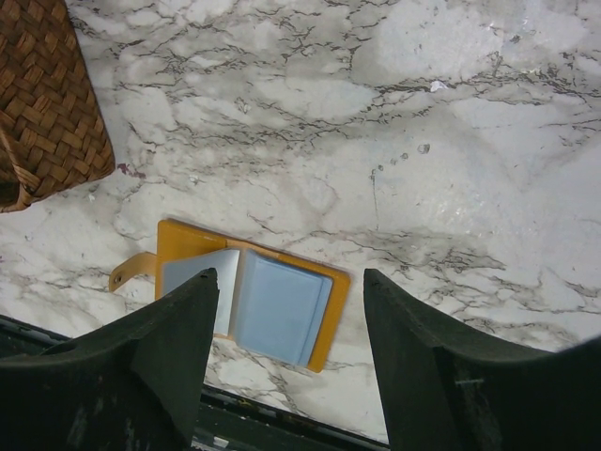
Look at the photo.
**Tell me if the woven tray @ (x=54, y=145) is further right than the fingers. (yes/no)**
No

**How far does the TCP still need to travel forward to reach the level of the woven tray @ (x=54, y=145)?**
Approx. 4.4 inches

